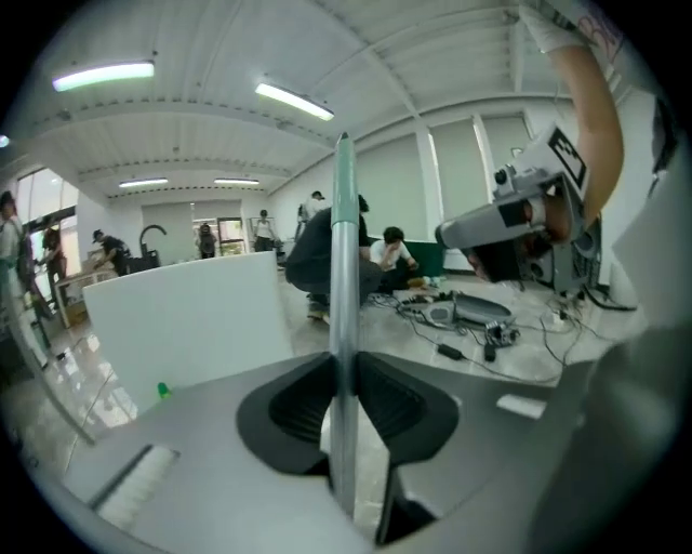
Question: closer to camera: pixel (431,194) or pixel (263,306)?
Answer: pixel (263,306)

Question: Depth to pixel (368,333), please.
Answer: 3.3 feet

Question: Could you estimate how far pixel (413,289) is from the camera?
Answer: 5.9 feet

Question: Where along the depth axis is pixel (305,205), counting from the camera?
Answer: 10.5 feet

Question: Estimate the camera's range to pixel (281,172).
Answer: 13.5 feet

